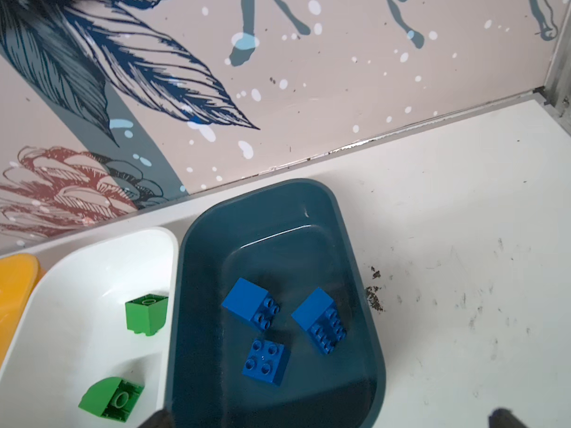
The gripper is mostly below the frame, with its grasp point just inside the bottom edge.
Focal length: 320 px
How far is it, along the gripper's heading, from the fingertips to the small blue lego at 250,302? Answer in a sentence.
Looking down the gripper's axis, the fingertips are behind the small blue lego at 250,302 by 18.7 cm.

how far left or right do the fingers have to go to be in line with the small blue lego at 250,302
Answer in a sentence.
The off-center distance of the small blue lego at 250,302 from the gripper centerline is 7.5 cm to the left.

